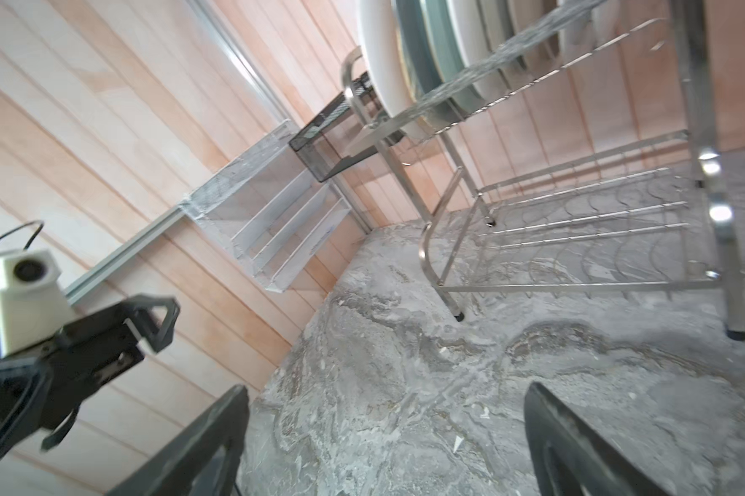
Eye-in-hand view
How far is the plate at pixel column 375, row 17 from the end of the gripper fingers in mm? 309 millimetres.
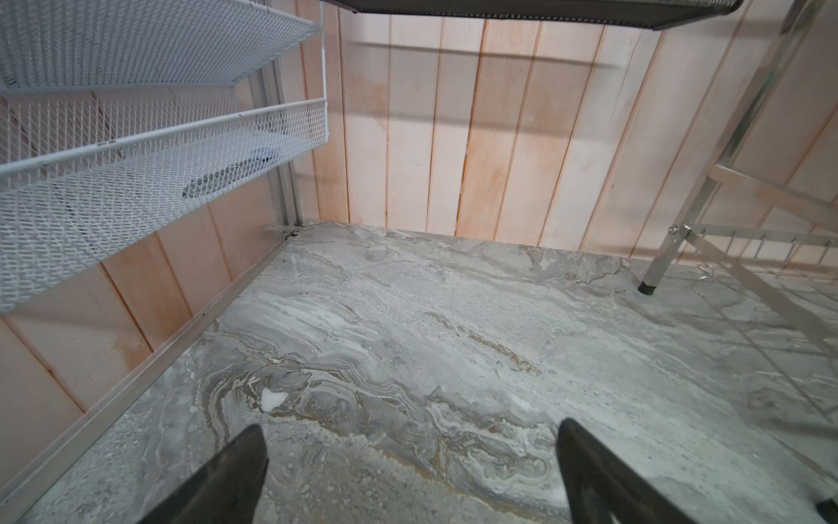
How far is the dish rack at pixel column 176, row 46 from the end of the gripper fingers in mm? 301 millimetres.
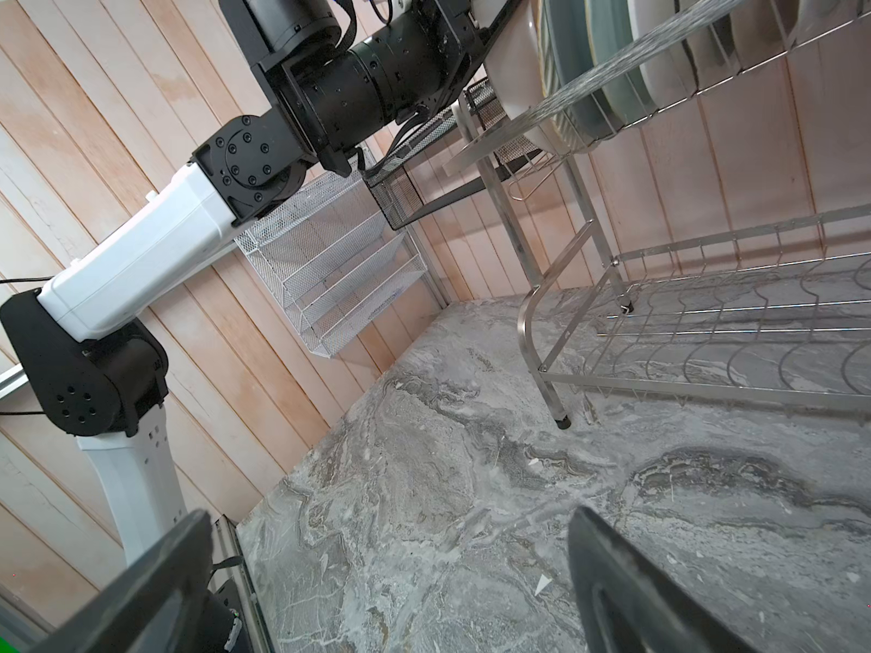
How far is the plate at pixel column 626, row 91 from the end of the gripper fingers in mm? 317 millimetres.
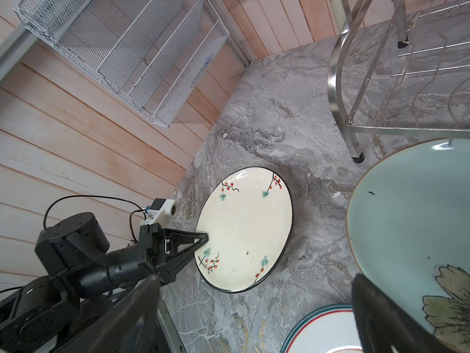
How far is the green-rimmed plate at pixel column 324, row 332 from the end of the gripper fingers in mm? 202 millimetres.
